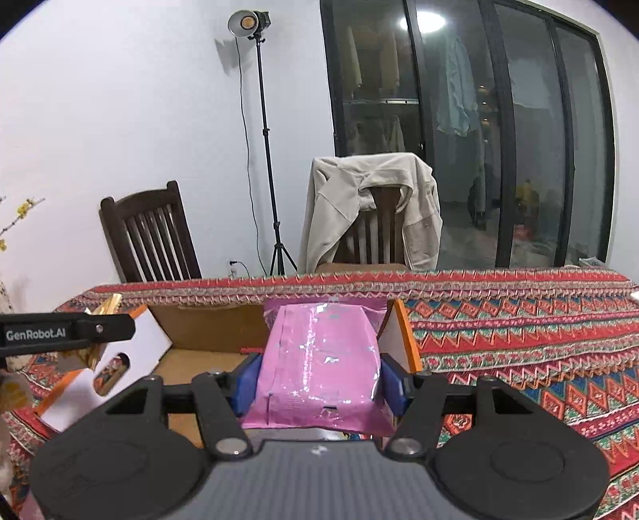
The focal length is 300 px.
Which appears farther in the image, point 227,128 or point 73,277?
point 227,128

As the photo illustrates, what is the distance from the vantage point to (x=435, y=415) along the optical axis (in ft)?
0.222

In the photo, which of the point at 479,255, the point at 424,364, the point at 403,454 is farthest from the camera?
the point at 479,255

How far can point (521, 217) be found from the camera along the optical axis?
174.4 cm

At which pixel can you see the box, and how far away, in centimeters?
(215,323), 34.7 centimeters

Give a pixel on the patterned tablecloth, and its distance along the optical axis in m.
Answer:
(518, 332), 0.333 m

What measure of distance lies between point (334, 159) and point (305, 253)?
0.403 meters

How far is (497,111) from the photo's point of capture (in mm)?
1448

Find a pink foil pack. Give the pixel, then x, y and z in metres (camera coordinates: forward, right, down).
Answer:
[321, 360], at (0.124, 0.000, 0.030)

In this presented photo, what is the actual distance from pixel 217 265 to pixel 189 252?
31.2 cm

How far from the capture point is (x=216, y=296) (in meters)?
0.522

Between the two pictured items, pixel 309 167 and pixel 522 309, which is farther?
pixel 309 167

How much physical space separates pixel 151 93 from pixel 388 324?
45.51 inches

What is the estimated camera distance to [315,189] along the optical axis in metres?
1.139

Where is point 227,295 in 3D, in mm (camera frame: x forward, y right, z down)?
(523, -169, 12)

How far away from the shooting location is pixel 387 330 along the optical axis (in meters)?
0.316

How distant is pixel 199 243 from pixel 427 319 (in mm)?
1103

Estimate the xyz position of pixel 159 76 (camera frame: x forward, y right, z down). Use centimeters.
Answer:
(82.1, -64.0, -84.1)

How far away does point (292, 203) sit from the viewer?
5.568 ft

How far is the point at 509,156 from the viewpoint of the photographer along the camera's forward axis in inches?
59.93
